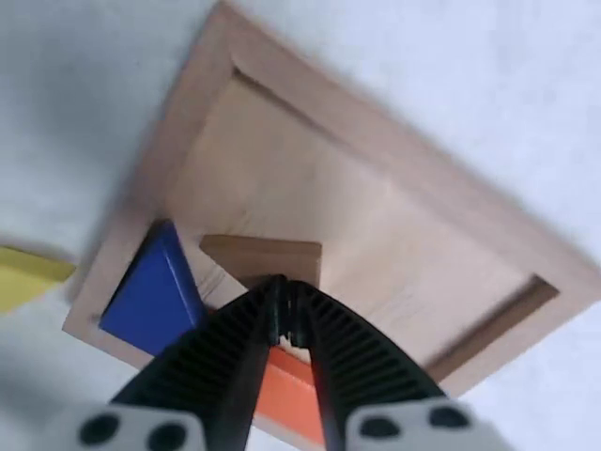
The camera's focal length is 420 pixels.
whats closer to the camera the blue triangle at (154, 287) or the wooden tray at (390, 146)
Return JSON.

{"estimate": "wooden tray"}

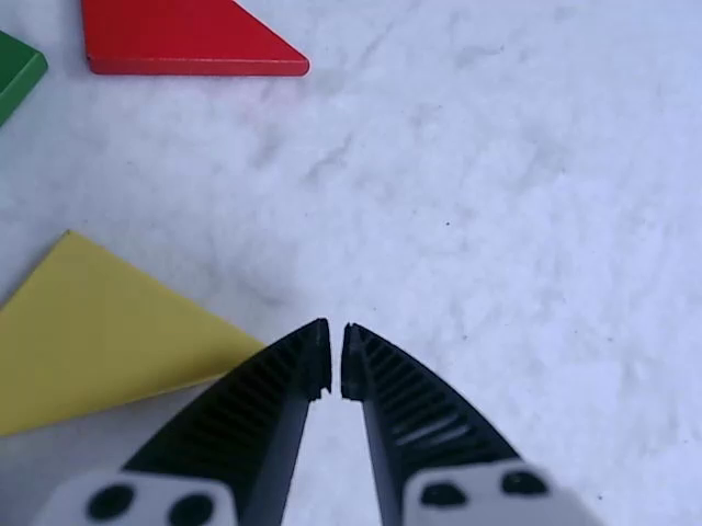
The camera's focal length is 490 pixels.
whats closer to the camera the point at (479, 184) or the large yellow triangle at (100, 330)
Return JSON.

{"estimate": "large yellow triangle at (100, 330)"}

